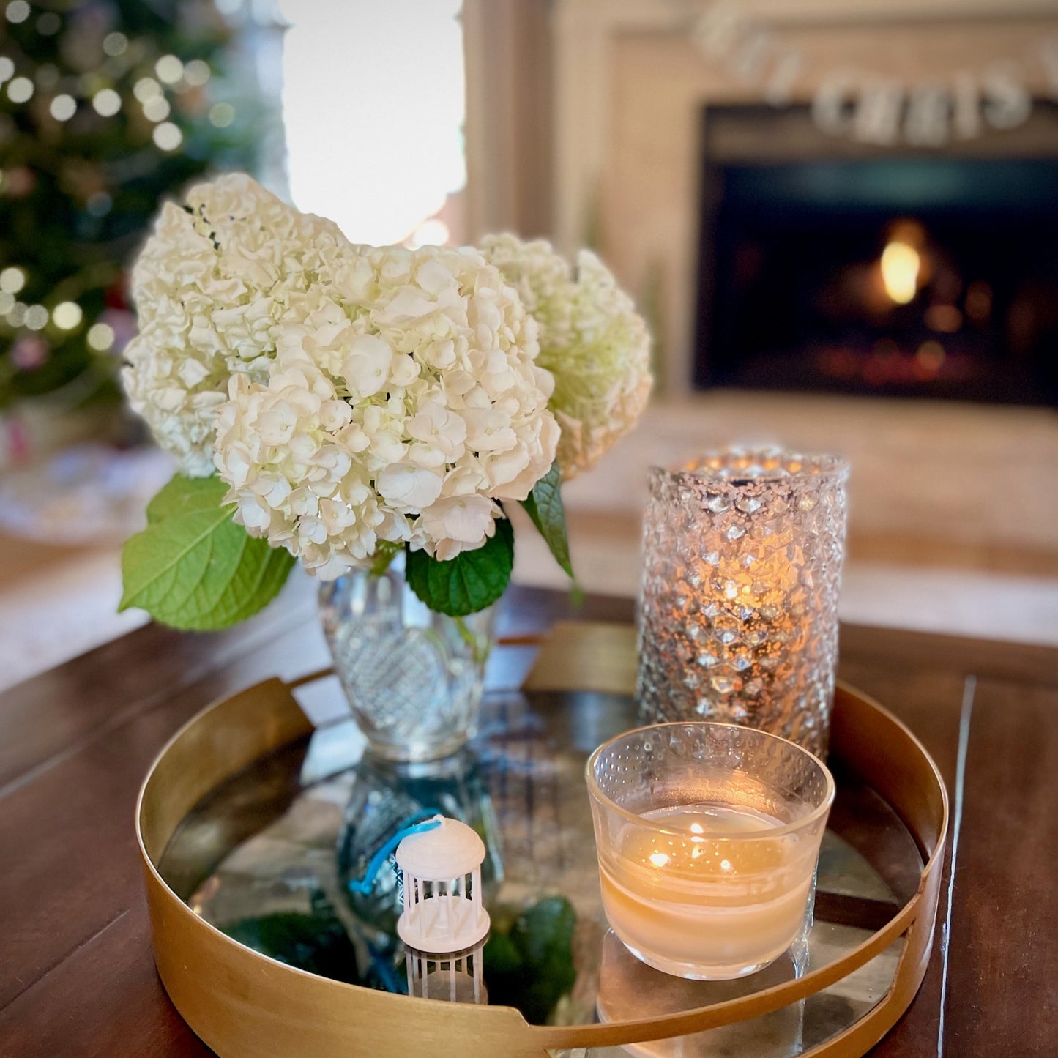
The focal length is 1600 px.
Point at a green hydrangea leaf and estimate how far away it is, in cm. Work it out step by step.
Location: (199, 561)
Edge pixels: (138, 534), (273, 597)
Span in the image = sqrt((273 - 138)^2 + (597 - 534)^2) = 149 px
True span: about 7.9 cm
Distance from the camera = focal length * true span / span in the image = 1600 * 7.9 / 149 = 84.8 cm
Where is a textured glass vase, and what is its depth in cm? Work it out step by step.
Location: (743, 592)
Edge pixels: (734, 722), (753, 451)
Span in the image = sqrt((753 - 734)^2 + (722 - 451)^2) = 272 px
True span: about 14.6 cm
Distance from the camera = focal length * true span / span in the image = 1600 * 14.6 / 272 = 85.9 cm
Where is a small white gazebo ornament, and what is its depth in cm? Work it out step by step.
Location: (442, 888)
Edge pixels: (440, 952), (442, 816)
Span in the image = sqrt((442 - 440)^2 + (952 - 816)^2) = 136 px
True span: about 6.6 cm
Distance from the camera = focal length * true span / span in the image = 1600 * 6.6 / 136 = 77.6 cm
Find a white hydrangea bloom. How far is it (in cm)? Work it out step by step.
Location: (389, 411)
Edge pixels: (247, 526), (520, 307)
Span in the image = sqrt((520 - 247)^2 + (526 - 307)^2) = 350 px
True span: about 16.0 cm
Distance from the camera = focal length * true span / span in the image = 1600 * 16.0 / 350 = 73.1 cm
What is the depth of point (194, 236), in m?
0.796
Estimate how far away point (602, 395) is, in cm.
86.7
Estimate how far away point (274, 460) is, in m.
0.728
